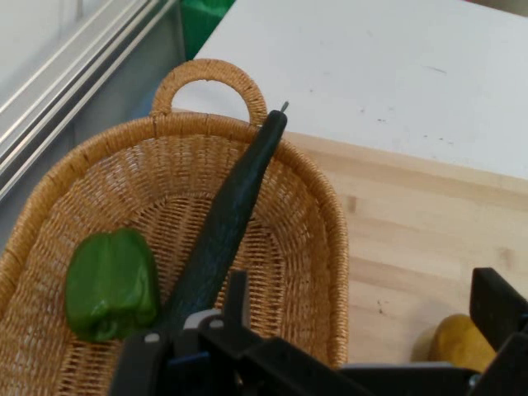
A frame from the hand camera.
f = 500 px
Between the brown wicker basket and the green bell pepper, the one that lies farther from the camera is the brown wicker basket.
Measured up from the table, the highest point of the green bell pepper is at 8cm.
